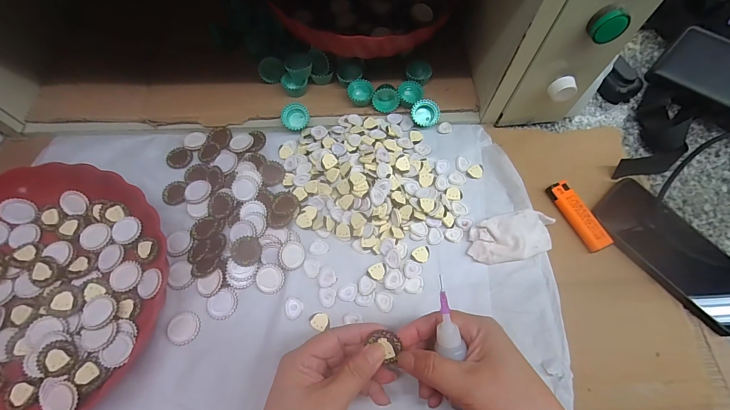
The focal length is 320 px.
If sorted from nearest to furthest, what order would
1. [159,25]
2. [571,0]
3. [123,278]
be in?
[571,0] → [123,278] → [159,25]

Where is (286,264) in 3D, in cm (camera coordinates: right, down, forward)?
(-7.6, 5.8, 30.6)

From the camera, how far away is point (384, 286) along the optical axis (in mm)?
307

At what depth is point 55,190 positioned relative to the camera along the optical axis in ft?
1.055

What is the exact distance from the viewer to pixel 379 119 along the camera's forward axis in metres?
0.386

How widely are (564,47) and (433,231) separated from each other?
217mm

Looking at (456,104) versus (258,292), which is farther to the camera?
(456,104)

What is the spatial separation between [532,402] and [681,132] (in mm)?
387

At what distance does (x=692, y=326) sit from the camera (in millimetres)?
307

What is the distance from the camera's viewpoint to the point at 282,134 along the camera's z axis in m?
0.379

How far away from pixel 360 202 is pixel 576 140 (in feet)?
0.967

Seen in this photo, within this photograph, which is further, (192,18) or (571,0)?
(192,18)

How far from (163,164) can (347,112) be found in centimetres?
22.2

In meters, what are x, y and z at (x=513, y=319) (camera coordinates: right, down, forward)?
(0.138, 0.106, 0.293)

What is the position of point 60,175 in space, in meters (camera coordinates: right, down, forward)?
(-0.301, -0.030, 0.312)

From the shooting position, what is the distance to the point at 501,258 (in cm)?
31.0

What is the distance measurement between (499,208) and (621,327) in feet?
0.521

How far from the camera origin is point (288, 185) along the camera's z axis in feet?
1.162

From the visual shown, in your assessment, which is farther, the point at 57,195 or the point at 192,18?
the point at 192,18

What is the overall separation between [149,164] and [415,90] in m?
0.323

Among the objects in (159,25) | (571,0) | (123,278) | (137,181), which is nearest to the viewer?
(571,0)

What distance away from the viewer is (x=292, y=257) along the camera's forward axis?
0.311 metres

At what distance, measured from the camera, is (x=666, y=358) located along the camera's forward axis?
11.53 inches
